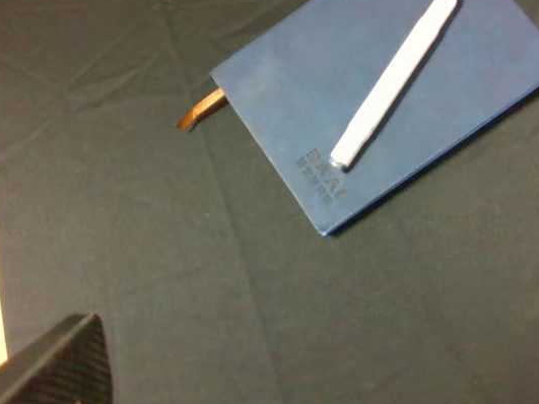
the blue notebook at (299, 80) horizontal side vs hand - left
